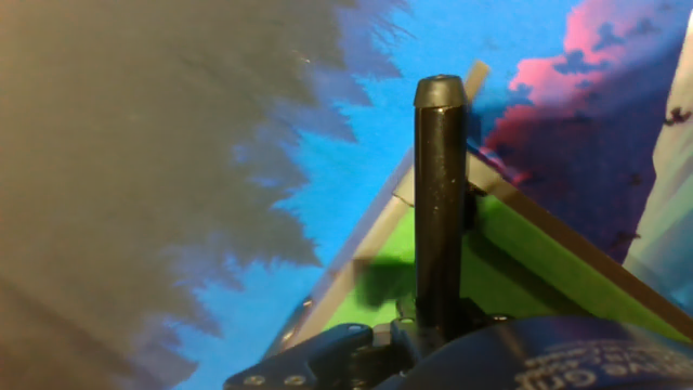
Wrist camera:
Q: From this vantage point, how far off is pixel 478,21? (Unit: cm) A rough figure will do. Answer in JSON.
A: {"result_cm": 29}
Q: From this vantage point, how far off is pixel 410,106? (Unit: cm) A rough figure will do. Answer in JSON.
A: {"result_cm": 30}
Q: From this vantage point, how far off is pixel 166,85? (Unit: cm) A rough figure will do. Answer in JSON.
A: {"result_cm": 31}
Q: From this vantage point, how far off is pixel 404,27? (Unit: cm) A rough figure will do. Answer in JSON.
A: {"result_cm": 29}
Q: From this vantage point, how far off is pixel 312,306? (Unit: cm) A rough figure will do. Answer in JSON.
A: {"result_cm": 29}
